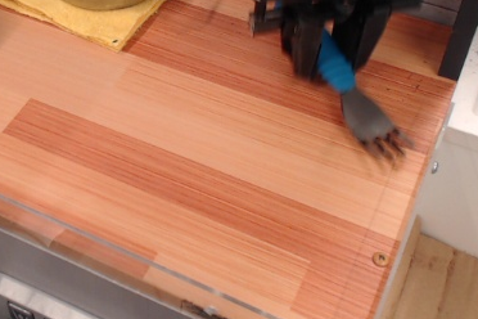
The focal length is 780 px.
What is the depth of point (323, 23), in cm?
42.7
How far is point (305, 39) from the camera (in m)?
0.43
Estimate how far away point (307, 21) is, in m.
0.42
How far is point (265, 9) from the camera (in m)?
0.42
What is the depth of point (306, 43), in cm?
43.5
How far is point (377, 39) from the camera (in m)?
0.45
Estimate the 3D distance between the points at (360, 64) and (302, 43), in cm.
5.2
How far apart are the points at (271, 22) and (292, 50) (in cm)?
4.8
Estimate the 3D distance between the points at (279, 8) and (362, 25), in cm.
5.1
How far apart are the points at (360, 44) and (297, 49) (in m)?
0.04
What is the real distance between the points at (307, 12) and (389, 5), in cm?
4.7
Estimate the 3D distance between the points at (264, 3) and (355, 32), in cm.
7.3
